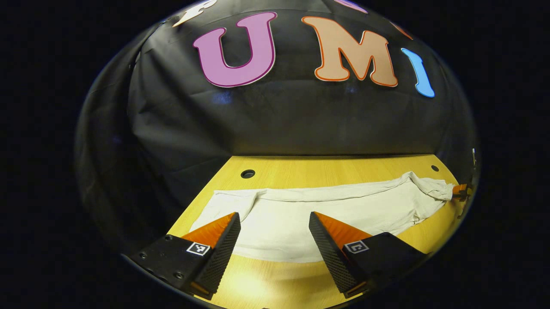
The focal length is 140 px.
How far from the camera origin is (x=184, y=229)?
0.834 feet

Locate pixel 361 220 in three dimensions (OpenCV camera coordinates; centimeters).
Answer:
(18.6, 15.5, 21.9)

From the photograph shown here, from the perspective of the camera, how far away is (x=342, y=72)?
0.777ft

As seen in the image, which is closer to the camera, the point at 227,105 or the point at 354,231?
the point at 354,231

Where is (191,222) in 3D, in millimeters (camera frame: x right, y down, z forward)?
(-221, 199, 280)

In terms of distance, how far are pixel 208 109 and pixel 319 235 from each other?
17.99 inches

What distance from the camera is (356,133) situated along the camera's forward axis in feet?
1.176

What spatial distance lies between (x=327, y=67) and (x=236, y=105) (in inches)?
10.68

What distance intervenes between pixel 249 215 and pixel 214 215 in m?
0.098

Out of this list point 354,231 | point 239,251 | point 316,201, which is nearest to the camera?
point 354,231

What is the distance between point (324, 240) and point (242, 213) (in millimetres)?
250

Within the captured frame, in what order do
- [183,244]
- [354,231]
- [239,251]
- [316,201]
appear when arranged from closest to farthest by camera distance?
1. [183,244]
2. [354,231]
3. [239,251]
4. [316,201]

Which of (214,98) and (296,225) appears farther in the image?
(214,98)

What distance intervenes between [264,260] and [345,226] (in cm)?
18.7

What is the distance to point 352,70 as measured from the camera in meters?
0.225

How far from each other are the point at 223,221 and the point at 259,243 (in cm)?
16.5

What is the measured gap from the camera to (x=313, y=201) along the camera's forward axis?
1.001 feet

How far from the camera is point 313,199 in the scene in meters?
0.308

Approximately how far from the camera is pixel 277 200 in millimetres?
322

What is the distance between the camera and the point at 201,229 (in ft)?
0.302

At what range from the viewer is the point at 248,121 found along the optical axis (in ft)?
1.310

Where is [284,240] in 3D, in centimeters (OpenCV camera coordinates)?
(1.9, 18.4, 22.1)

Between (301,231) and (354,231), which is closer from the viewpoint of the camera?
(354,231)
